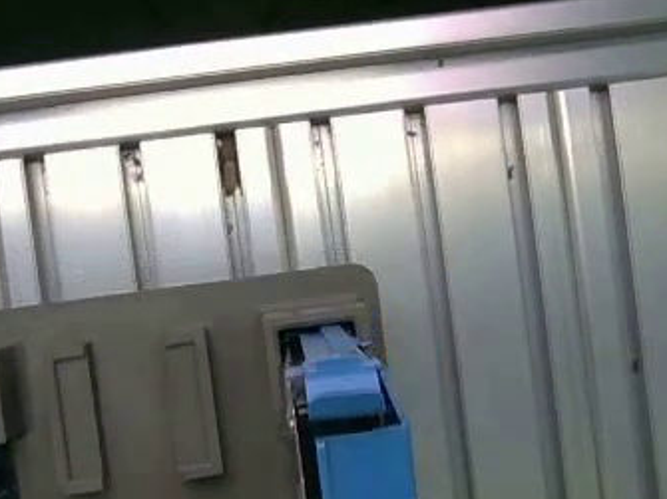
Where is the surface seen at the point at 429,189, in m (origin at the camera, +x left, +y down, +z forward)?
(-0.040, -0.025, 0.337)

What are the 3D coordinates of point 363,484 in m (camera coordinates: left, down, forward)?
(-0.006, 0.051, 0.170)

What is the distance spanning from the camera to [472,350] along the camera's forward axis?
0.335m

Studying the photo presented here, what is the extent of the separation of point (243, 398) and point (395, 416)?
0.151 metres

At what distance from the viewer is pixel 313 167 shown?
1.088 ft

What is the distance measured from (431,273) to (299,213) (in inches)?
2.39

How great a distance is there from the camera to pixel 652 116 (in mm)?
341

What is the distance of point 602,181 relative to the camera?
341 millimetres

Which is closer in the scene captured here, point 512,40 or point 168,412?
point 168,412

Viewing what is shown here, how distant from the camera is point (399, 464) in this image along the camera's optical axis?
171mm

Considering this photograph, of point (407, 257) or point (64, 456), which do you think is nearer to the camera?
point (64, 456)

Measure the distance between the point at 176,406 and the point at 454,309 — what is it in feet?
0.399

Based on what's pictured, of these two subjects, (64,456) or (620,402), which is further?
(620,402)

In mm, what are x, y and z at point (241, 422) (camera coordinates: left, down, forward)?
(37, 70, 318)

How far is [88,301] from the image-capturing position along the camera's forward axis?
0.316 m

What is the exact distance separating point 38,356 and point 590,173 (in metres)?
0.241

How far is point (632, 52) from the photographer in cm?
34.0

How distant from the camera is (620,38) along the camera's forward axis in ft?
1.118

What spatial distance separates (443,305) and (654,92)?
0.128 metres

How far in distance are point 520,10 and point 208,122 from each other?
13.9 centimetres

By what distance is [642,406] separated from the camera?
1.126 ft
